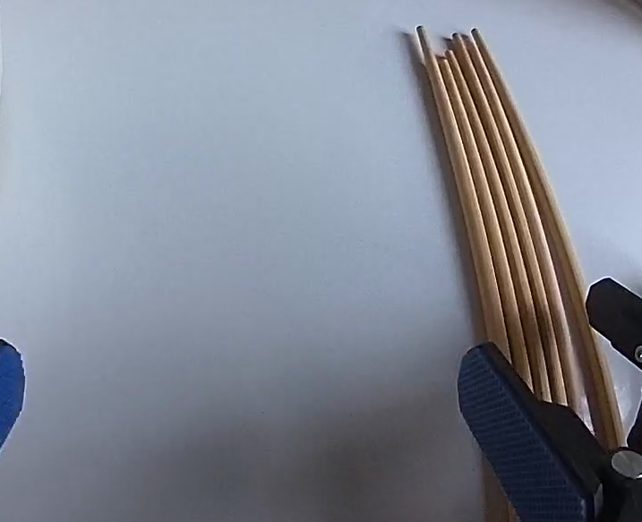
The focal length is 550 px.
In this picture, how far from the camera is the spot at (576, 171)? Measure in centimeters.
Estimated at 24 centimeters.
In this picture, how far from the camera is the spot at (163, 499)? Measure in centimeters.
Estimated at 15 centimeters.
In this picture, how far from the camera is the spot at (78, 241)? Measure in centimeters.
Estimated at 18 centimeters.
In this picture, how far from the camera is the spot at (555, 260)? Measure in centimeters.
Estimated at 21 centimeters.
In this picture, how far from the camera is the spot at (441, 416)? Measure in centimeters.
Estimated at 18 centimeters.
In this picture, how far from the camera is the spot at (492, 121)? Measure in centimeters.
Estimated at 23 centimeters.
